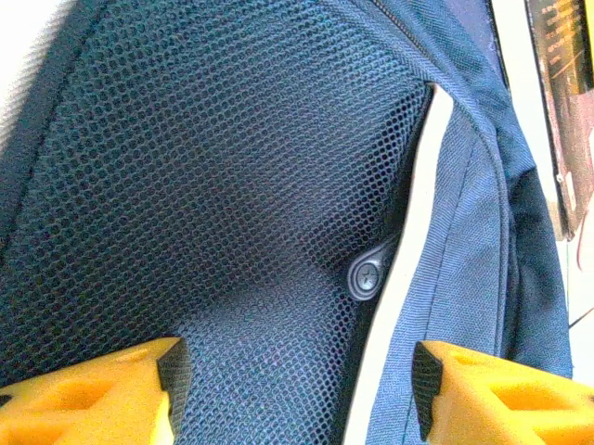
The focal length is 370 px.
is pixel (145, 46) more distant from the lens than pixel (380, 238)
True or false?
False
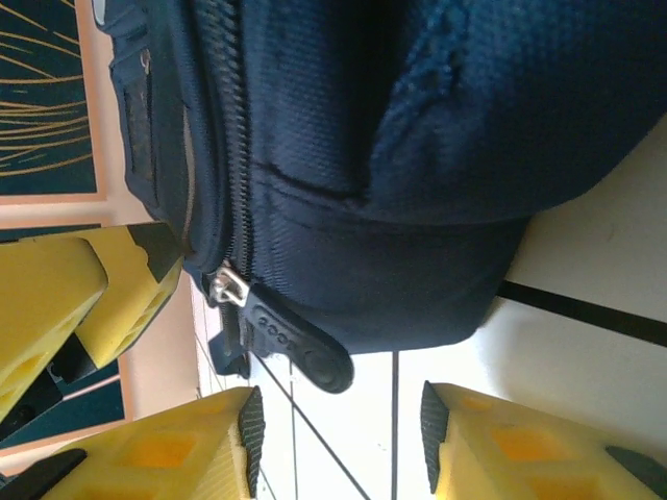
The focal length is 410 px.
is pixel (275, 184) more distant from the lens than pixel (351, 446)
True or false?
False
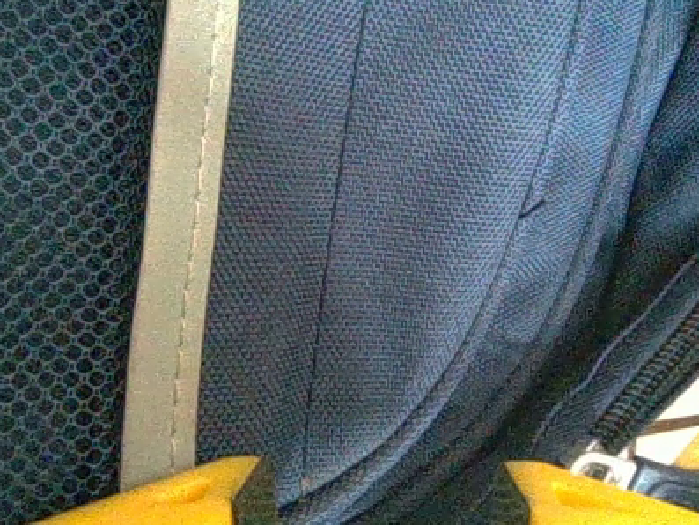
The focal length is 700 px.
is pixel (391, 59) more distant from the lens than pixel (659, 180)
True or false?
False
